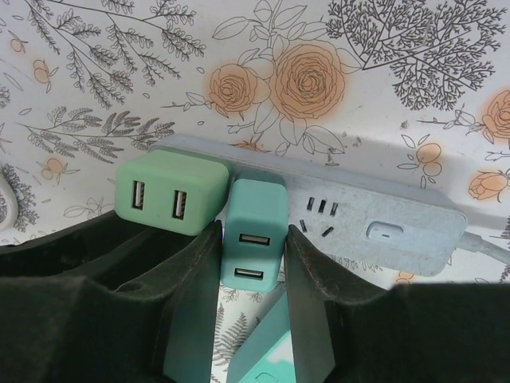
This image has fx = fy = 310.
Prompt: Which side of centre, right or left, is the only one the green plug at (169, 195) is absent from?
Response: Right.

Prompt: Suppose I mirror this picture across its horizontal axis. Would the grey power strip at (382, 219) then appear on the right or left?
Response: Right.

Prompt: Trading the positions of the green plug at (169, 195) and the grey power strip at (382, 219), which of them, the grey power strip at (382, 219) or the green plug at (169, 195), moves to the right?
Response: The green plug.

